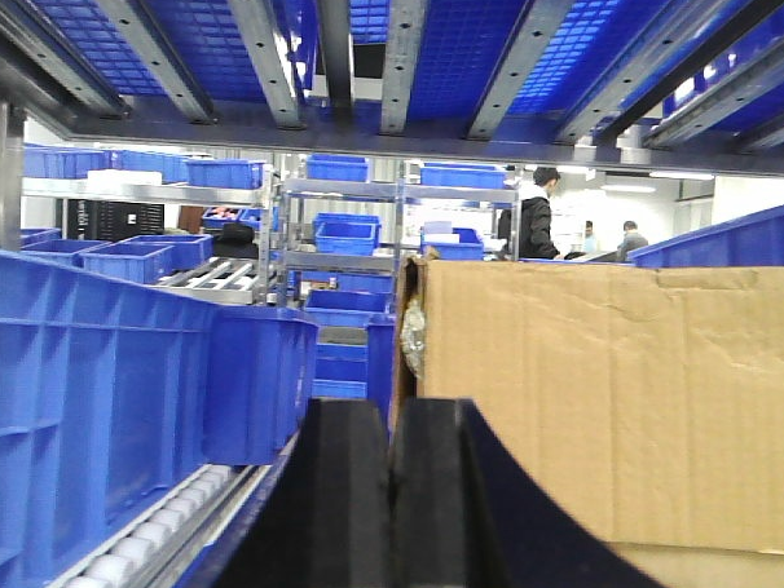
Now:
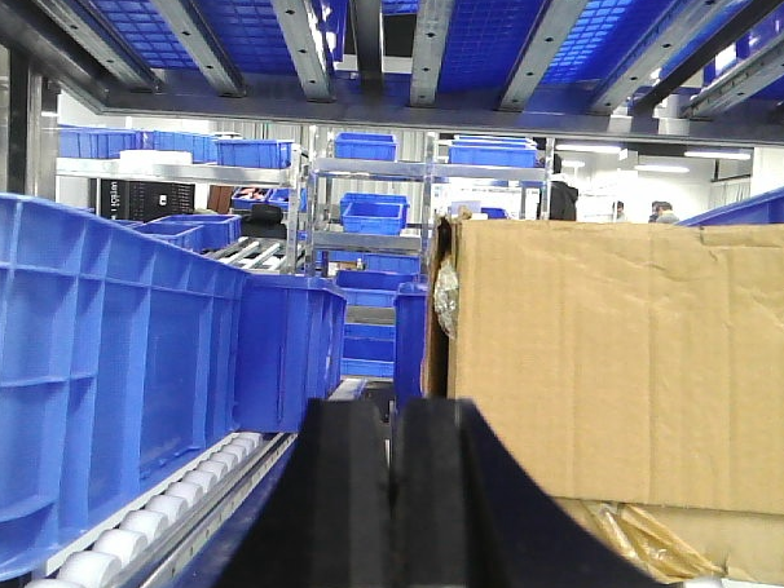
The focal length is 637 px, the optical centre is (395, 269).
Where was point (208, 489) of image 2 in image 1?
[176, 528]
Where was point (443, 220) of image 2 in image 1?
[410, 260]
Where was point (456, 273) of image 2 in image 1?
[423, 313]
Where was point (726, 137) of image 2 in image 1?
[686, 166]
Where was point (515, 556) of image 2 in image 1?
on the gripper
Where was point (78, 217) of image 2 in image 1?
[44, 266]
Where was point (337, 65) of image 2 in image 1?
[307, 92]
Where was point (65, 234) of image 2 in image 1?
[30, 283]
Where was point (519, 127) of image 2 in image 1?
[487, 155]
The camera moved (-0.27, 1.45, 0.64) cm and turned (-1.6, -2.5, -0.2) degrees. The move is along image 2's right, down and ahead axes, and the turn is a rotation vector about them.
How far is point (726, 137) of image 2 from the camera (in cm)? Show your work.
In image 1: (686, 166)
Lens distortion: small
With the camera's turn undone = (686, 166) rotated by (1.6, 2.5, 0.2) degrees = (722, 146)
Parallax in y = 146 - 137 = 9 px, too small to triangulate
Depth by eye ~ 112.5 cm
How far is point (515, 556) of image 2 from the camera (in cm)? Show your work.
In image 1: it moves with the camera, so can't triangulate
Depth by eye ~ 7.0 cm
